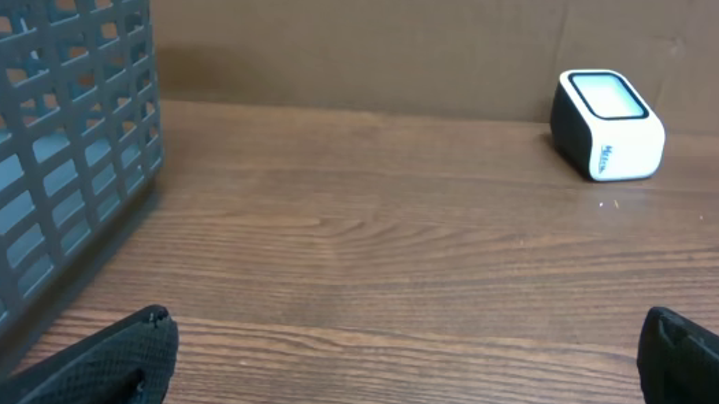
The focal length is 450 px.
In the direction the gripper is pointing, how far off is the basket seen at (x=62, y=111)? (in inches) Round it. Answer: 7
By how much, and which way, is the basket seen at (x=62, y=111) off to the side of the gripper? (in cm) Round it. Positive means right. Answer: -20
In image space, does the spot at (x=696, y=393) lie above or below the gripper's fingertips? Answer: below
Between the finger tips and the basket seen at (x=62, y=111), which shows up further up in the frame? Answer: the basket seen at (x=62, y=111)
